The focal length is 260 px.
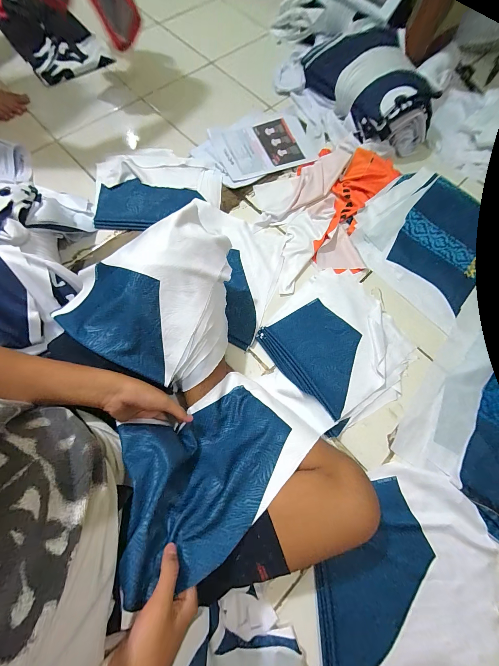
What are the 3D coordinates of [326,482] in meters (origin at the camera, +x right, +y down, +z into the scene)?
(0.115, 0.223, 0.387)

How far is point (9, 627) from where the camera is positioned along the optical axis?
0.18 m

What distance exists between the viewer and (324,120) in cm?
87.6

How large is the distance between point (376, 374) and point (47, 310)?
691 millimetres

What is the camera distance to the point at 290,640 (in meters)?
0.43

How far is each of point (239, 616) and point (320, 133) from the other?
3.993ft

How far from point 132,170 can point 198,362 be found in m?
0.63

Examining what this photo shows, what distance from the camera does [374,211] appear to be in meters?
0.73

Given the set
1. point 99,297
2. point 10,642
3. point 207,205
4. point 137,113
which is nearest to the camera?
point 10,642

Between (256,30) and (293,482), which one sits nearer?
(293,482)

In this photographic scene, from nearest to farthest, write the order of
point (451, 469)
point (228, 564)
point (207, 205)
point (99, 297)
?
point (228, 564)
point (99, 297)
point (451, 469)
point (207, 205)

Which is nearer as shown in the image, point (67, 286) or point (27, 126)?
point (67, 286)

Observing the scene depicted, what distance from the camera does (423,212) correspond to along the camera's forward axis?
0.72 m

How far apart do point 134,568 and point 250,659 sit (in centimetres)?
32.5

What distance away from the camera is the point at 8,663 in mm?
172

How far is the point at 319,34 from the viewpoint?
1.01 metres

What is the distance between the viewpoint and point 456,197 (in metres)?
0.76

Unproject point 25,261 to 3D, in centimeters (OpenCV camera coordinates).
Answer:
(-41.5, -13.2, 47.9)

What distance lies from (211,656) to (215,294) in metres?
0.59

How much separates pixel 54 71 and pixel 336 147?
3.409ft

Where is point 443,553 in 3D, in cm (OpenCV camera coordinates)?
(36.7, 41.5, 48.8)

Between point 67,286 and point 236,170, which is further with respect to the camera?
point 236,170

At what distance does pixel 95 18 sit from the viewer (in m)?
0.70
